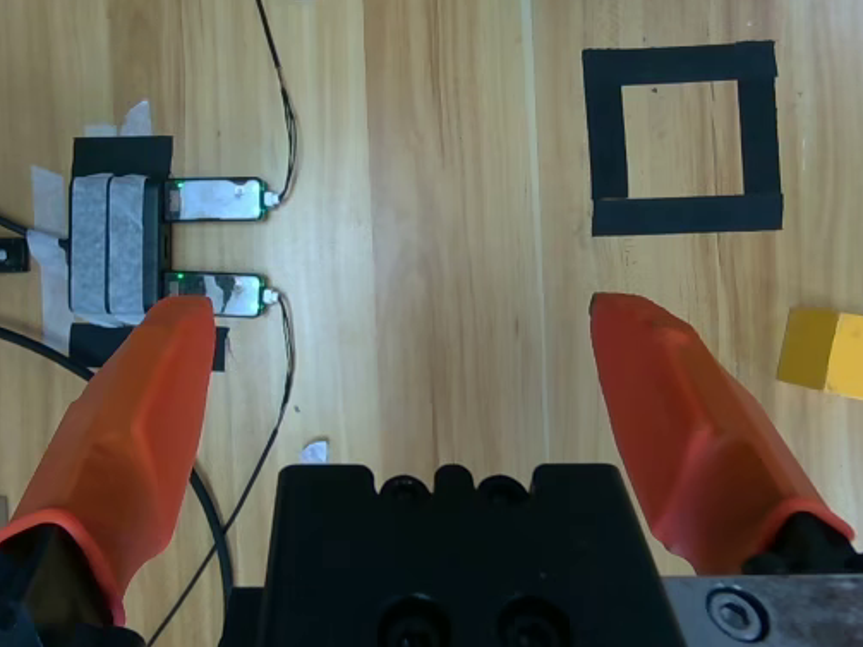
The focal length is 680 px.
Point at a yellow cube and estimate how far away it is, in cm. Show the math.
Location: (848, 356)
Edge pixels: (838, 396), (855, 315)
Apparent span = sqrt((855 - 838)^2 + (396 - 315)^2) = 83 px
Real span ≈ 4.0 cm
Distance from the camera = focal length * real span / apparent span = 680 * 4.0 / 83 = 32.8 cm
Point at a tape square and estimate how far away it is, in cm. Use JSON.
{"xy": [681, 139], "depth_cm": 36.3}
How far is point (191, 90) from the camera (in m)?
0.372
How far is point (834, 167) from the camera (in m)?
0.360
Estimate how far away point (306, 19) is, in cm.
36.9
